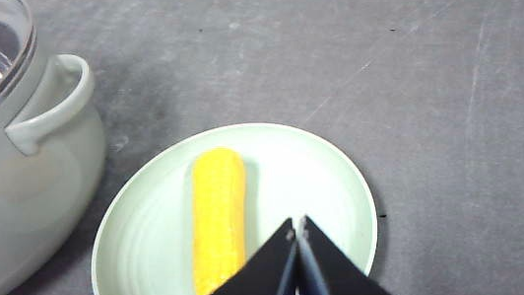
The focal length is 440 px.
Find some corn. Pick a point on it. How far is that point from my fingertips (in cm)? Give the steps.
Where the fingertips would meet: at (298, 228), depth: about 13.4 cm
Corn: at (219, 218), depth: about 30.4 cm
Forward = object depth - fingertip depth = 30.4 - 13.4 = 17.0 cm
Right of the fingertips: about -5.4 cm
Down from the fingertips: about 2.6 cm
Distance = sqrt(forward^2 + right^2 + down^2) = sqrt(17.0^2 + (-5.4)^2 + 2.6^2) = 18.0 cm
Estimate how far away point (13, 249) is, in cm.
28.7
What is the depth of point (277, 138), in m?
0.378
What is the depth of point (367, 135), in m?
0.397
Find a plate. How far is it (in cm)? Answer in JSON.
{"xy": [340, 188], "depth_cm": 34.7}
